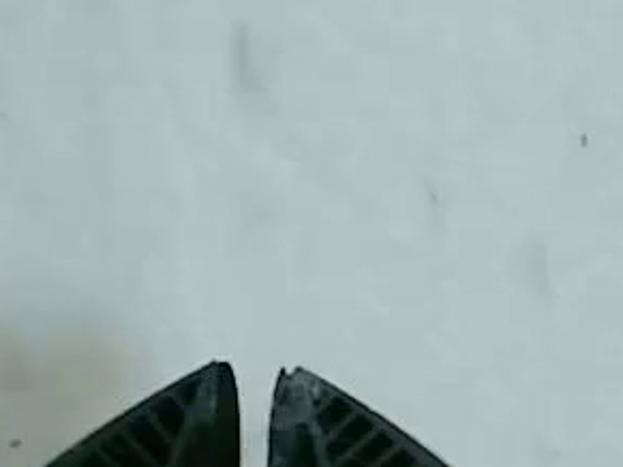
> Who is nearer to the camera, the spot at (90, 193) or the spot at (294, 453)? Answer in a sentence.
In the depth comparison of the spot at (90, 193) and the spot at (294, 453), the closer one is the spot at (294, 453).
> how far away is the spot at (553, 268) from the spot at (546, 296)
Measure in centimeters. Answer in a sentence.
Going straight from the spot at (546, 296) to the spot at (553, 268) covers 0.5 centimeters.
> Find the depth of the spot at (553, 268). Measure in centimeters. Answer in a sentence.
Measured from the camera, the spot at (553, 268) is 17.8 centimeters away.
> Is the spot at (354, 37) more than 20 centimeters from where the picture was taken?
no
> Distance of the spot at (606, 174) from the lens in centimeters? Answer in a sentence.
By my estimate, the spot at (606, 174) is 18.6 centimeters from the camera.
